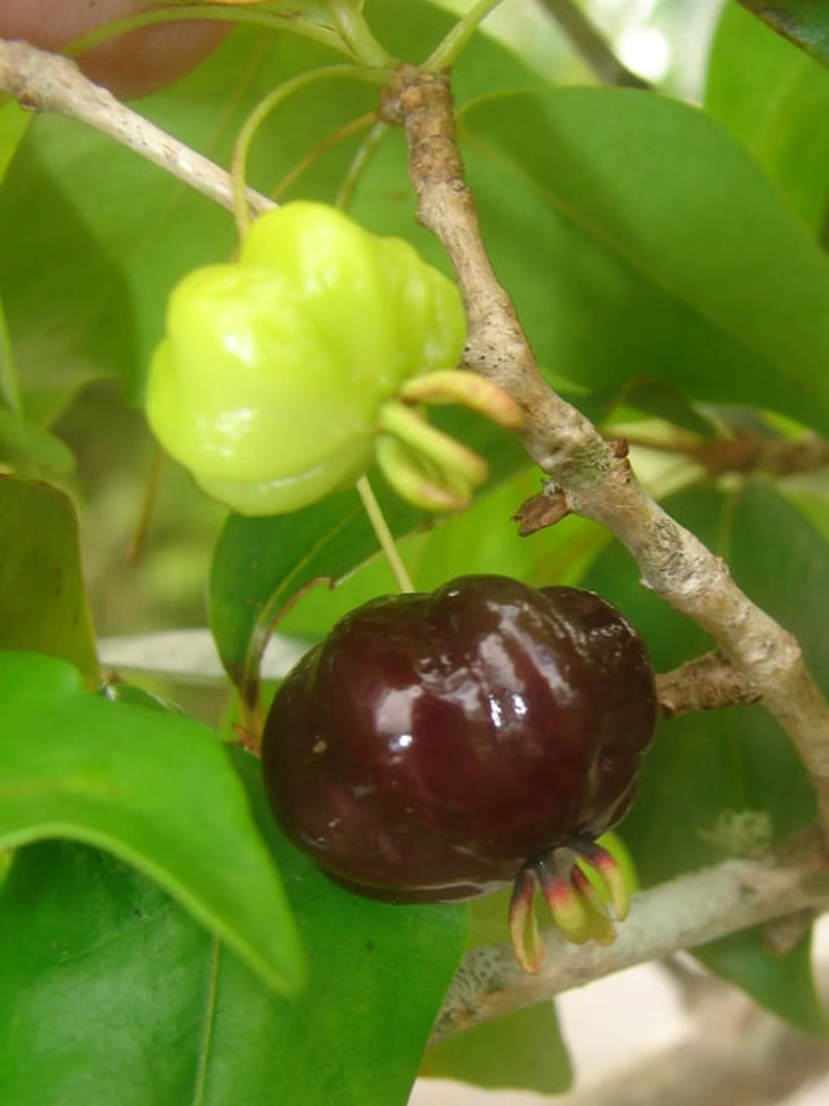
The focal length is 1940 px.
**How far does the small twig at (702, 686) lie from the point of view of this shot?**
143 millimetres or so.

**From where this photo was taken, how far away is pixel (792, 696)?**
Looks like 140 millimetres.

**distance from camera to pixel (817, 168)?**
Approximately 191 millimetres.

